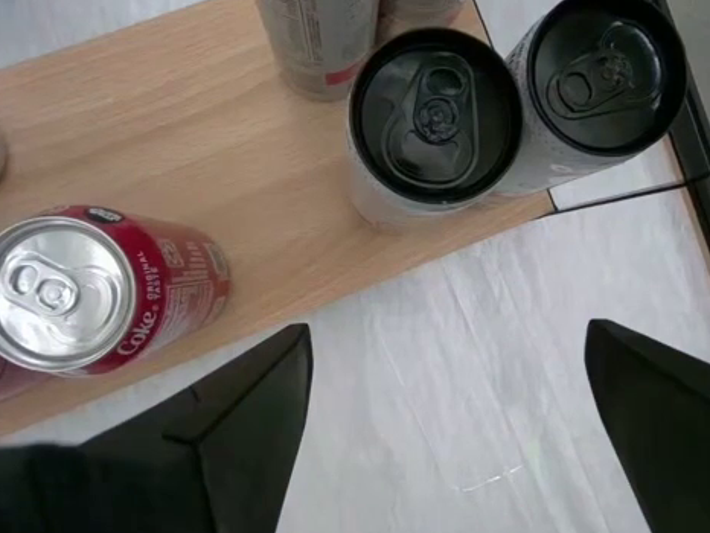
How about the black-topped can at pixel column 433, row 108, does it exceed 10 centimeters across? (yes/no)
No
